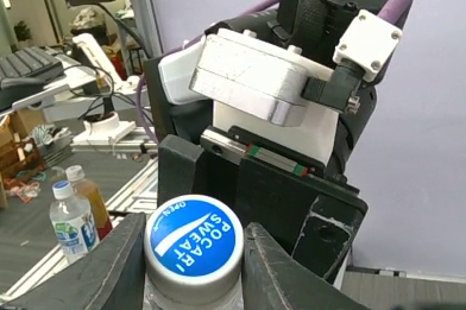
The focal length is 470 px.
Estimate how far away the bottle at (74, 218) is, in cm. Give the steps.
Physical size ≈ 6.5 cm
Opposite edges: (54, 226), (92, 213)
Apparent size = √((92 − 54)² + (226 − 213)²) = 40 px
Distance = focal length × physical size ÷ apparent size = 470 × 6.5 ÷ 40 = 76.4 cm
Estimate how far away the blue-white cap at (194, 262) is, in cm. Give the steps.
Physical size ≈ 3.1 cm
Opposite edges: (194, 195), (194, 305)
Apparent size = 305 − 195 = 110 px
Distance = focal length × physical size ÷ apparent size = 470 × 3.1 ÷ 110 = 13.2 cm
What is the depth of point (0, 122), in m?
3.40
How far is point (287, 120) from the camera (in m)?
0.17
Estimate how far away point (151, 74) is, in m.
0.54
